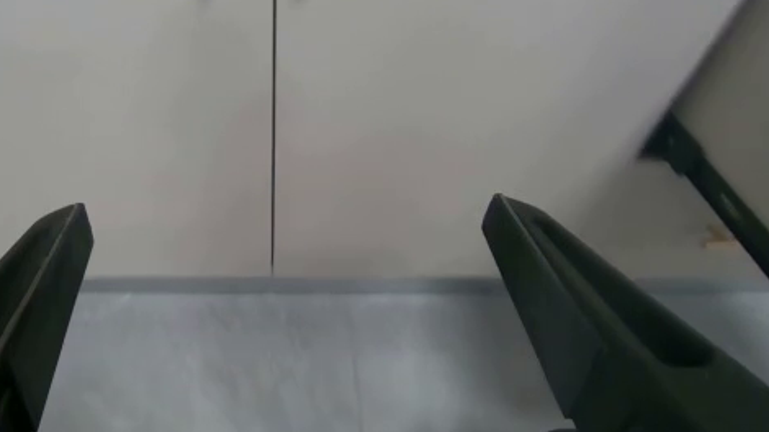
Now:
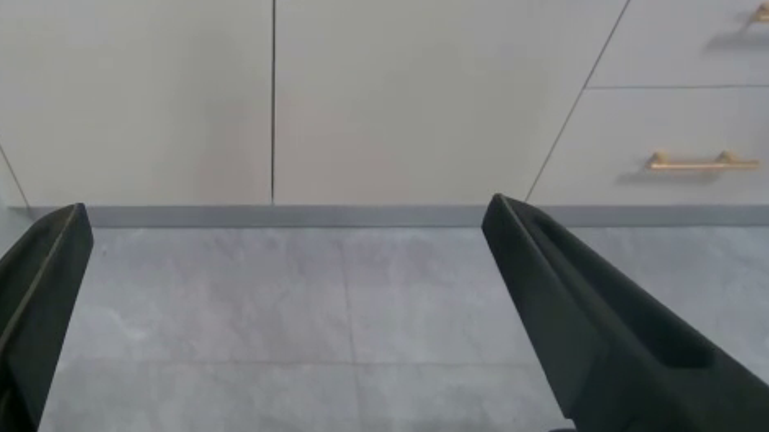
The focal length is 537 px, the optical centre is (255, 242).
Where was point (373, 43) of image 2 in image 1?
[392, 116]
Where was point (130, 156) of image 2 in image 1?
[110, 228]
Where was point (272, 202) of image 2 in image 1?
[272, 272]
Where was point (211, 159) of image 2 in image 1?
[203, 232]
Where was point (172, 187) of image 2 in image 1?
[160, 258]
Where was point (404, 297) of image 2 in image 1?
[420, 377]
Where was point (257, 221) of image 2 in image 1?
[256, 284]
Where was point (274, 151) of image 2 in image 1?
[274, 224]
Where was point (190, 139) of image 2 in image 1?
[179, 213]
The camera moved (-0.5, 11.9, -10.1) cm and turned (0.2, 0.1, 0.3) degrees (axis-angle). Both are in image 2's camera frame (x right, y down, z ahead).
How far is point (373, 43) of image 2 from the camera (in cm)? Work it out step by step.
In image 1: (392, 116)
Lens distortion: small
Corrected for the turn = (392, 116) rotated by (-0.2, -0.1, -0.3) degrees = (390, 117)
Shift in y = 117 - 43 = 74 px
Pixels from centre = 117 - 242 = -125 px
Depth = (focal length * move down - pixels from centre * move ahead) / shift = (537 * 11.9 - (-125) * (-10.1)) / 74 = (6390.3 - 1262.5) / 74 = 5127.8 / 74 = 69.3 cm
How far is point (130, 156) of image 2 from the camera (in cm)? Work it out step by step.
In image 1: (110, 228)
Lens distortion: small
Corrected for the turn = (110, 228) rotated by (-0.2, -0.1, -0.3) degrees = (109, 231)
Shift in y = 231 - 156 = 75 px
Pixels from centre = 231 - 242 = -11 px
Depth = (focal length * move down - pixels from centre * move ahead) / shift = (537 * 11.9 - (-11) * (-10.1)) / 75 = (6390.3 - 111.1) / 75 = 6279.2 / 75 = 83.7 cm
